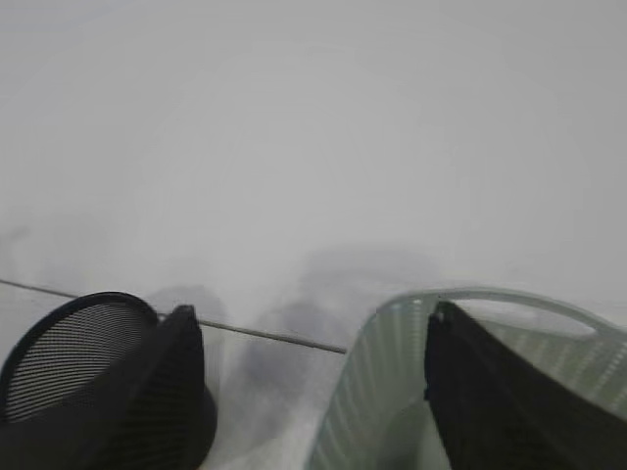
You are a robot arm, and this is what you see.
the pen holder at (69, 363) distance from lens (cm)	27.8
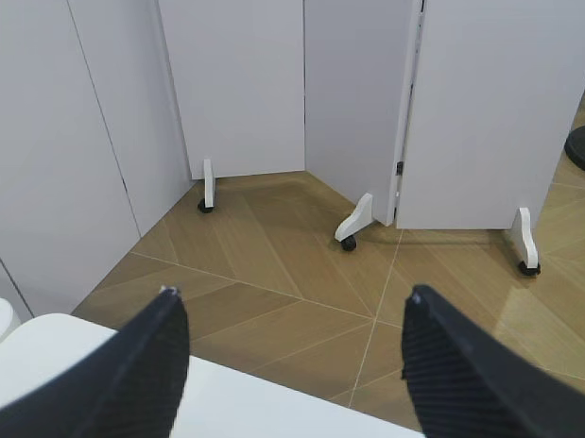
the spot at pixel (56, 82) distance from lens (cm)	101.1
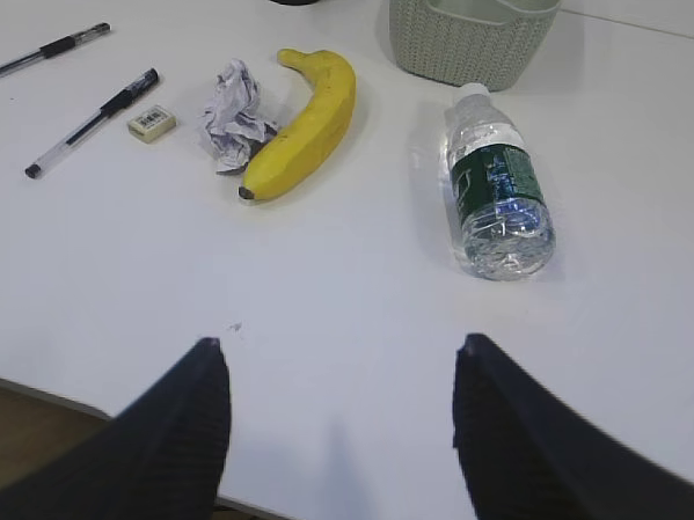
the spot at pixel (50, 248) distance from lens (cm)	39.7
